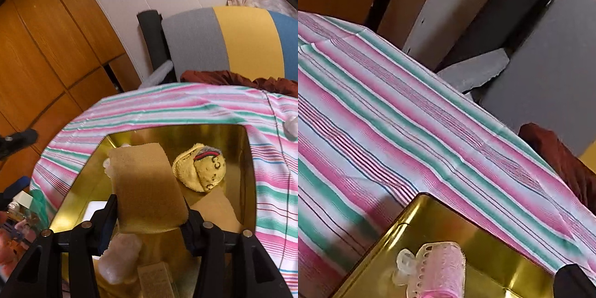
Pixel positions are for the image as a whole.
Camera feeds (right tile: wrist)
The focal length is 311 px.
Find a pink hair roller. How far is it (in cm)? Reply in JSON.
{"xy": [436, 281], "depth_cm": 23.6}
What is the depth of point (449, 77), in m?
0.641
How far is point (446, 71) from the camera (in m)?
0.658
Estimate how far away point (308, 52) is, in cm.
45.9
